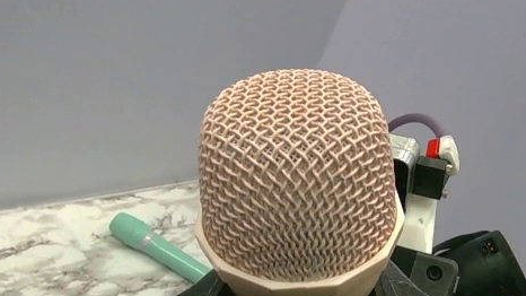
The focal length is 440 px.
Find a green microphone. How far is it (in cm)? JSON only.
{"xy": [129, 231], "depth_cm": 71.0}
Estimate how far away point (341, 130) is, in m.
0.086
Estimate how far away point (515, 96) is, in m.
0.756
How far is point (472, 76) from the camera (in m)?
0.793
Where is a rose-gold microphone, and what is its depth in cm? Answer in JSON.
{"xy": [299, 223], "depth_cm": 8.6}
